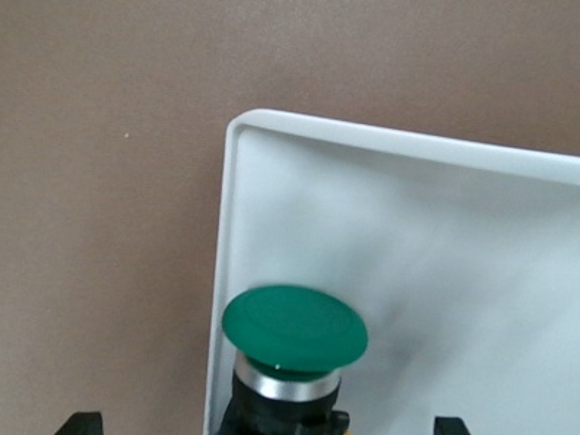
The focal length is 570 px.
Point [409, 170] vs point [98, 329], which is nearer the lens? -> point [409, 170]
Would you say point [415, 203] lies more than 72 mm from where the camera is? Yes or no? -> yes
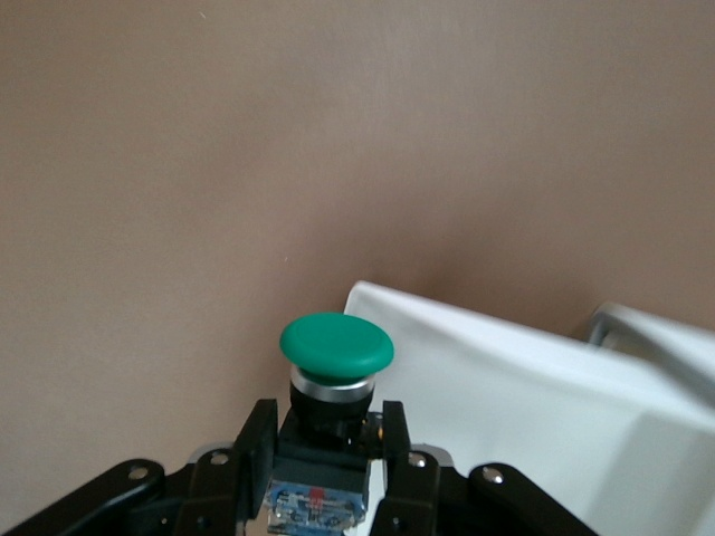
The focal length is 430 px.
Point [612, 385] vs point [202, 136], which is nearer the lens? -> point [612, 385]
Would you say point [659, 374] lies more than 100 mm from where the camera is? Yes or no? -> yes
